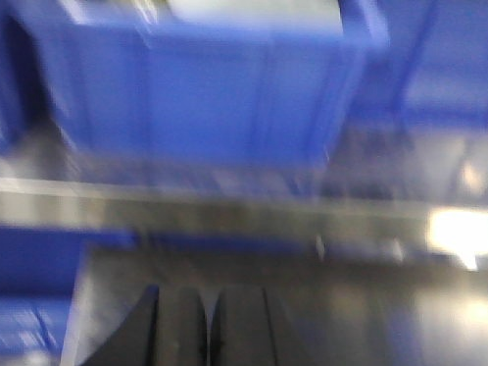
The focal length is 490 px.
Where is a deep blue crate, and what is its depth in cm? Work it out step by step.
Position in the image: (167, 87)
Endpoints: (46, 82), (358, 82)
Apparent size = 358 - 46 = 312 px
Actual size ≈ 31.9 cm
Distance = focal length × actual size / apparent size = 490 × 31.9 / 312 = 50.1 cm
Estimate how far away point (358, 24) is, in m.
0.496
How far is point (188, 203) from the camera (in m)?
0.517
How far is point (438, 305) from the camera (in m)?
0.563
